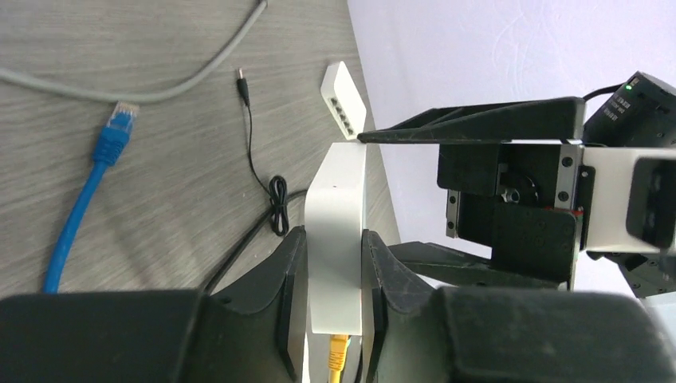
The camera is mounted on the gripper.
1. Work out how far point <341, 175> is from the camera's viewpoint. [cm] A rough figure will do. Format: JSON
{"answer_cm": 15}
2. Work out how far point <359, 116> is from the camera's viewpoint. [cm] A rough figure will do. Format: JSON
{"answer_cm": 55}
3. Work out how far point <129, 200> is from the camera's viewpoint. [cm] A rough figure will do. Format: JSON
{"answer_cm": 22}
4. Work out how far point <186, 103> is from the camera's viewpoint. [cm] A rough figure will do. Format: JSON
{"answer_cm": 27}
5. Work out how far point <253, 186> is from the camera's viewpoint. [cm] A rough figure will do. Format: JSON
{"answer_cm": 33}
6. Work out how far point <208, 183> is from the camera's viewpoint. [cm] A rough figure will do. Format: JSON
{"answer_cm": 28}
